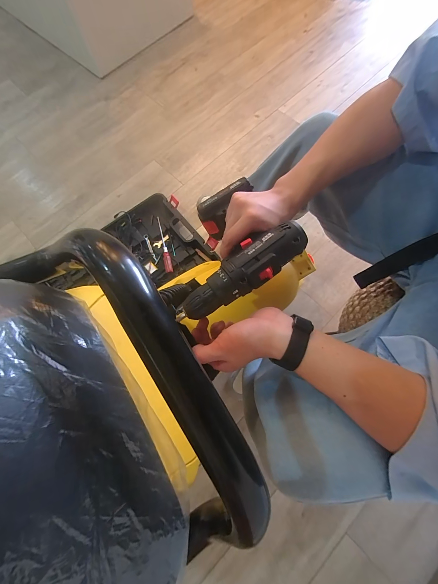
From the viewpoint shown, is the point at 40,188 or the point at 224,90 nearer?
the point at 40,188

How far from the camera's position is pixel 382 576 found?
0.588 m

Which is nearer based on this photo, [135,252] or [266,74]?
[135,252]

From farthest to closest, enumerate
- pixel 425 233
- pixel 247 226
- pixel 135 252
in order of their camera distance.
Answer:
pixel 135 252, pixel 425 233, pixel 247 226

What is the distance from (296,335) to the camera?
0.264 meters

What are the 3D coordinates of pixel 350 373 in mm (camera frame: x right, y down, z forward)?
(142, 88, 251)

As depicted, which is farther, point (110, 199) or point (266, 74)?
point (266, 74)

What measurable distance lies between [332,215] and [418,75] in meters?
0.206

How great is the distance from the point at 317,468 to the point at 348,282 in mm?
748

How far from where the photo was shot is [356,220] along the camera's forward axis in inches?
17.05

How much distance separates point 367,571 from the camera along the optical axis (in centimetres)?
59.8

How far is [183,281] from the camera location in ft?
1.812

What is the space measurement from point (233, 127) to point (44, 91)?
972 millimetres

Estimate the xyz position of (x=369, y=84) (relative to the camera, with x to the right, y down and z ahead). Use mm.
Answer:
(745, -1025, 1157)

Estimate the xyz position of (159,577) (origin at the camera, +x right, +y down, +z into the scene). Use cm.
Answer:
(-3.1, 14.9, 12.2)

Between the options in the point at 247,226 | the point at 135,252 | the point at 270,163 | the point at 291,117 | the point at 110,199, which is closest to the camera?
the point at 247,226

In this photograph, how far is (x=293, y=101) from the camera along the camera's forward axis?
113.8 centimetres

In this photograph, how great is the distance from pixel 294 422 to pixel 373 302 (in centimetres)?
37.8

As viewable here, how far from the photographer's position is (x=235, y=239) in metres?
0.321

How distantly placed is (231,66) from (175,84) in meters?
0.318

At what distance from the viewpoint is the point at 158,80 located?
47.47 inches

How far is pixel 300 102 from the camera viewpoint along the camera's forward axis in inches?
44.86

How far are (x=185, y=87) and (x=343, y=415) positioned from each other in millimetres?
1549
